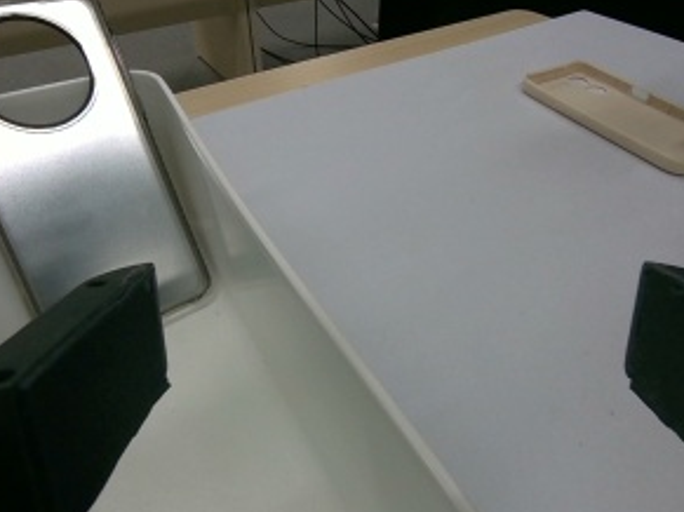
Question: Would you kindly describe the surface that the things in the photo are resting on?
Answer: They are on a table with a pale grey top and a light wood-coloured edge.

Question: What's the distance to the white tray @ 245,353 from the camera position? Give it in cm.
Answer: 24.6 centimetres

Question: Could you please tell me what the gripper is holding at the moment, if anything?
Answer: The gripper is not holding anything; its jaws are open.

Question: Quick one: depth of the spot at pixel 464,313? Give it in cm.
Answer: 26.4 centimetres

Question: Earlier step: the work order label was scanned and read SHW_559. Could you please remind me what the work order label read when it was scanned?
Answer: SHW_559

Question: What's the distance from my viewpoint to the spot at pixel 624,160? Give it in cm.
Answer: 37.2 centimetres

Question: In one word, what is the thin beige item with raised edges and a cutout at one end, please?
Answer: Case

